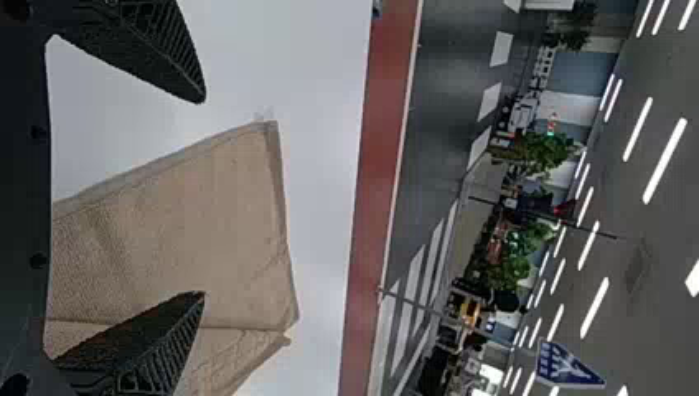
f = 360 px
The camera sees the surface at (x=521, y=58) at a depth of 906.5 centimetres.
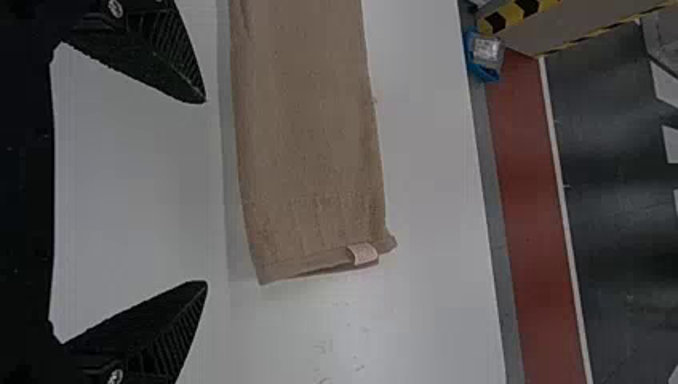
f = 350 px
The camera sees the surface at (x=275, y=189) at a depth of 32.9 centimetres.
